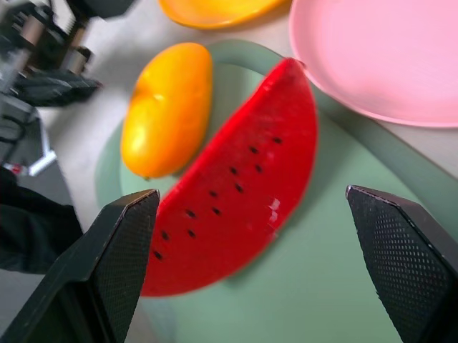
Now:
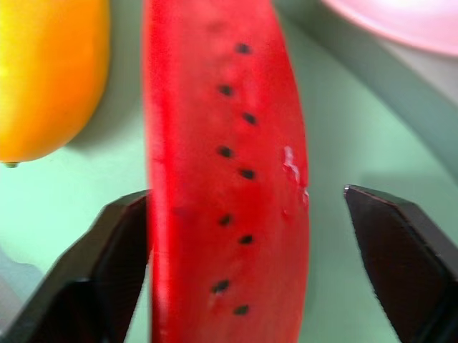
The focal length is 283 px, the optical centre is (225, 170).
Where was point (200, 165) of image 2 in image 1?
[217, 161]
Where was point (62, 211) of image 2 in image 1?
hidden
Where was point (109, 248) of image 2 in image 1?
on the gripper
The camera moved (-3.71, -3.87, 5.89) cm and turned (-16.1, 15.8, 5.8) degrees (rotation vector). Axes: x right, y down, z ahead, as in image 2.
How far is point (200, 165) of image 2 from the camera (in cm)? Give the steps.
Same point in image 1: (217, 161)
Lens distortion: small
Corrected for the turn = (217, 161) rotated by (16.1, -15.8, -5.8) degrees = (128, 81)
Disparity in y = 81 - 165 = -84 px
Pixels from centre = 81 - 170 = -89 px
Depth = (focal length × move down - pixels from centre × move ahead) / disparity = (283 × (-3.87) - (-89) × 5.89) / (-84) = (-1095.21 - (-524.21)) / (-84) = -571 / (-84) = 6.8 cm
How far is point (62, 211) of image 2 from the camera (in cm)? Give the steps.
Same point in image 1: hidden, so can't triangulate
Depth ≈ 14.9 cm
